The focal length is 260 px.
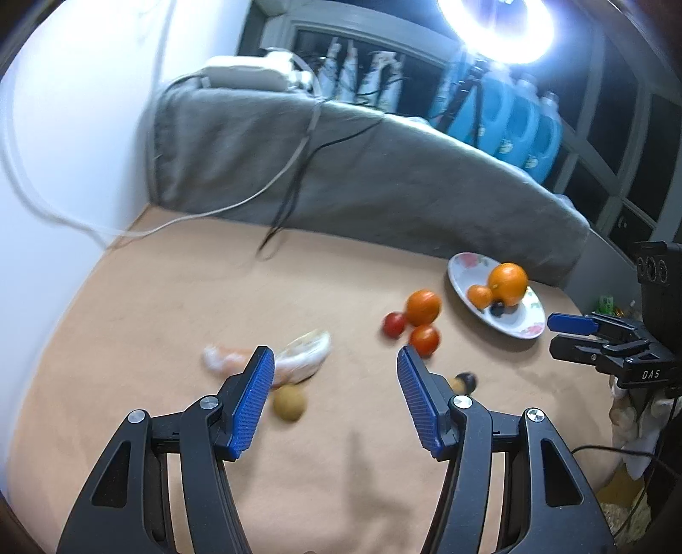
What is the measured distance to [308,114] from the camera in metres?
0.272

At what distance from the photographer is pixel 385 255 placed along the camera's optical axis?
0.383m

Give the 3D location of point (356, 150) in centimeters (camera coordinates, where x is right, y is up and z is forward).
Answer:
(2.7, 17.0, 30.7)

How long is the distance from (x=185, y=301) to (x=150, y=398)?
4.20 inches

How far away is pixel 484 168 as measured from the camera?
0.315m

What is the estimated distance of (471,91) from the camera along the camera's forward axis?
0.354m

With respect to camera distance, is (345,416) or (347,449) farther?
(345,416)

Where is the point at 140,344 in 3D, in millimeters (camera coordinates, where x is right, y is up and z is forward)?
(-173, -54, 180)

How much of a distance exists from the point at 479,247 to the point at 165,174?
1.703 feet

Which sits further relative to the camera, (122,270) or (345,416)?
(122,270)

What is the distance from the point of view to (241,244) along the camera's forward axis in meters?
0.322

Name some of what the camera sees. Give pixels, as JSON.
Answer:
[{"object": "bright ring light", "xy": [496, 25]}]

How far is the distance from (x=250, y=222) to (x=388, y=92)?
2.076 feet

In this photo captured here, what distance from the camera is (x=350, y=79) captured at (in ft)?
2.011

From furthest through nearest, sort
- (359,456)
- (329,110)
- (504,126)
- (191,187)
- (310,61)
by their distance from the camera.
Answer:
(310,61) → (504,126) → (191,187) → (329,110) → (359,456)

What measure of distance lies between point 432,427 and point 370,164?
12.67 inches

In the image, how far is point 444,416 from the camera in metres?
0.069

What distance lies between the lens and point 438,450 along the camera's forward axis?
6.0 centimetres
